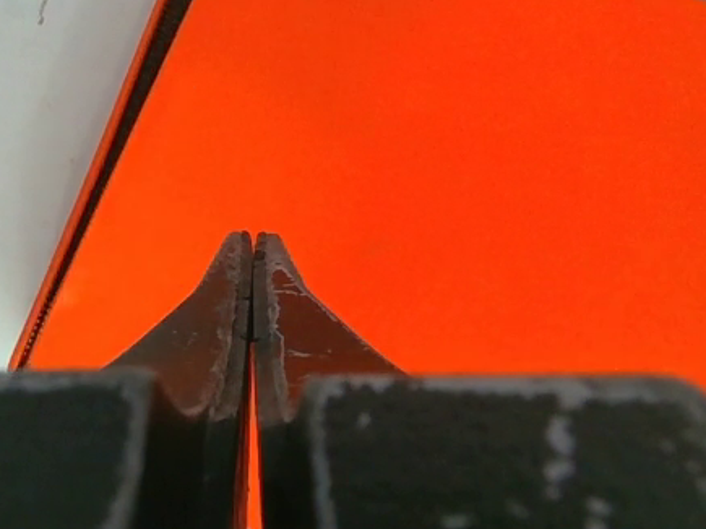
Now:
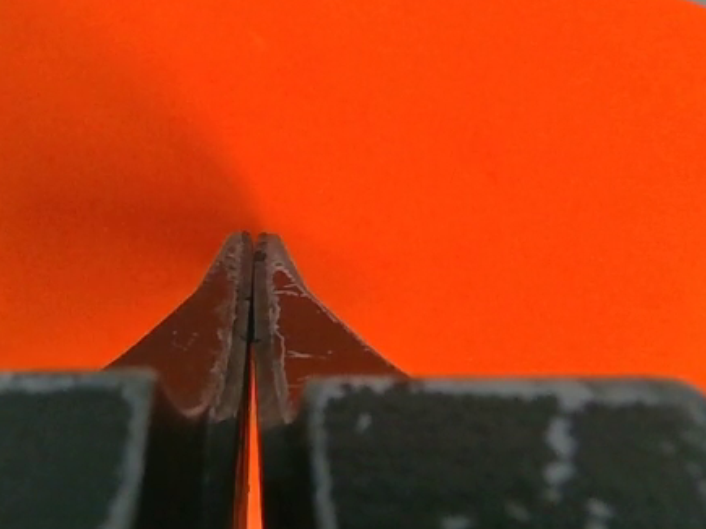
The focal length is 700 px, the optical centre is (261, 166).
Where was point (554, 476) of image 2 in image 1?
on the gripper
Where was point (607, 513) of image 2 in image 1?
on the gripper
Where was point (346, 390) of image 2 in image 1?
on the gripper
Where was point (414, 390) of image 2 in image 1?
on the gripper
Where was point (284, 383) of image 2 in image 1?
on the gripper
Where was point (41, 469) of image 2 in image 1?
on the gripper
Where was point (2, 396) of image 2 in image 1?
on the gripper
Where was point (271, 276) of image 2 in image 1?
on the gripper
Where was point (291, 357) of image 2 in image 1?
on the gripper
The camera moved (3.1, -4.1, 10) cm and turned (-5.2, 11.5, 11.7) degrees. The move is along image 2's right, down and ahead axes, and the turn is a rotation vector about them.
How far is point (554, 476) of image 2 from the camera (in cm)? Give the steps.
Match in image 1: it moves with the camera, so can't triangulate
Estimated depth: about 3.1 cm
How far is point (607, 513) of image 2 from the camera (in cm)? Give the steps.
Match in image 1: it moves with the camera, so can't triangulate
Estimated depth: about 3.0 cm
